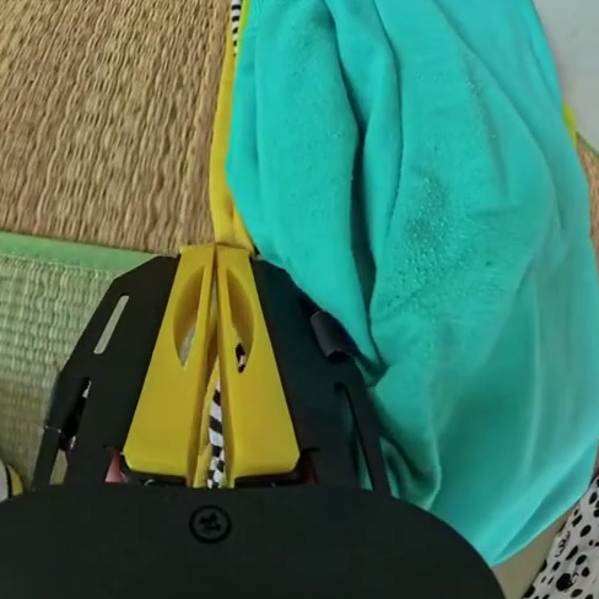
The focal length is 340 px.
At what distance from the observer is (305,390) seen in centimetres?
7.7

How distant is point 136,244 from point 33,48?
0.15 meters

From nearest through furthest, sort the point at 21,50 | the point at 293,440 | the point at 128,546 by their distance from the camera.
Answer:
the point at 128,546
the point at 293,440
the point at 21,50

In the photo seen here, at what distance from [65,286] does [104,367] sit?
0.356 feet

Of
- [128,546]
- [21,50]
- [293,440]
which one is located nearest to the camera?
[128,546]

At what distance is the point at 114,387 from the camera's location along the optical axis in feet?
0.22

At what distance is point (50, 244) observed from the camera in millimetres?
142

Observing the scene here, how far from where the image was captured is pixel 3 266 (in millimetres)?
132

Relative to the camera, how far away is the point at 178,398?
69 millimetres

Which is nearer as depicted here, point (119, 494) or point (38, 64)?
point (119, 494)

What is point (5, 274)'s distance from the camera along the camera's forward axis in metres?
0.13

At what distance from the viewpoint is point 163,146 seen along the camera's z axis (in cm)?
16.6

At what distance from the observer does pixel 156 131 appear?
16.4cm

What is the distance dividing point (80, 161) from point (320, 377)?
166 millimetres

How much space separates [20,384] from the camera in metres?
0.14

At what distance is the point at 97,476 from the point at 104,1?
26.6 centimetres

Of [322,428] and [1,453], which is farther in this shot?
[1,453]

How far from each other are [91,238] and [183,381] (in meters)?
0.12

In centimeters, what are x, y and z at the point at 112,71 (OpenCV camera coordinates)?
(-10.5, -13.6, 15.3)

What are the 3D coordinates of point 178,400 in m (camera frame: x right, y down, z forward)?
(-0.025, 0.022, 0.069)

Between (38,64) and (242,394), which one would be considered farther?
(38,64)

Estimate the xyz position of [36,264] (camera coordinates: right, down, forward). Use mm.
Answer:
(-133, -15, 139)

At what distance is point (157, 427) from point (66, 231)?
5.45 inches
